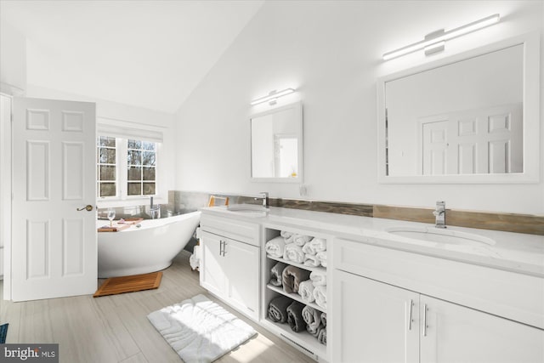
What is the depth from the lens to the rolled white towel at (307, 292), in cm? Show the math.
Edge pixels: (309, 279), (308, 302)
True size across the line of sight ~ 15.9 cm
Size in pixels = sqrt((309 - 308)**2 + (302 - 279)**2) = 23 px
Focal length ~ 250 px
Distance = focal length * true size / size in pixels = 250 * 15.9 / 23 = 172.8 cm
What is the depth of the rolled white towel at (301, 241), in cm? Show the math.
Edge pixels: (293, 236), (312, 239)
True size across the line of sight ~ 12.7 cm
Size in pixels = sqrt((312 - 293)**2 + (239 - 236)**2) = 19 px
Distance = focal length * true size / size in pixels = 250 * 12.7 / 19 = 167.1 cm
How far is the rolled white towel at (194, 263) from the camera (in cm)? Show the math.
Edge pixels: (193, 253), (194, 270)
True size across the line of sight ~ 20.9 cm
Size in pixels = sqrt((194 - 193)**2 + (270 - 253)**2) = 17 px
Distance = focal length * true size / size in pixels = 250 * 20.9 / 17 = 307.4 cm
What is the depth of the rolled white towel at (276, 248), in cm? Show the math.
Edge pixels: (278, 236), (278, 258)
True size across the line of sight ~ 16.1 cm
Size in pixels = 258 - 236 = 22 px
Distance = focal length * true size / size in pixels = 250 * 16.1 / 22 = 183.0 cm
